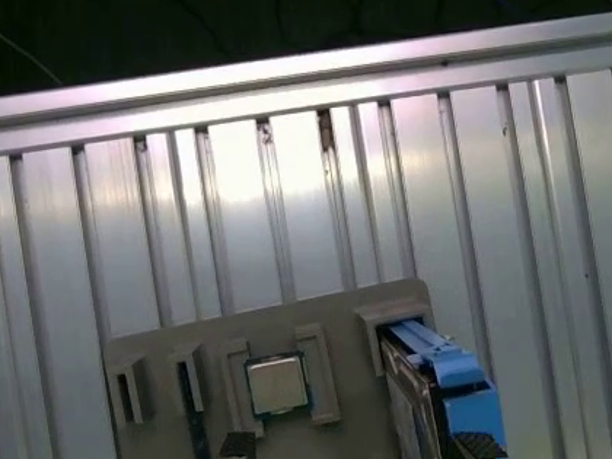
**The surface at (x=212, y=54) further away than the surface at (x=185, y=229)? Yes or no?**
yes

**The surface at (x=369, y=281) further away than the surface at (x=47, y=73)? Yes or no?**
no

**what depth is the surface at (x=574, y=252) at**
38 centimeters

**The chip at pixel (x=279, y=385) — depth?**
35 centimeters

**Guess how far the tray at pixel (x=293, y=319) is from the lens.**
36 centimeters

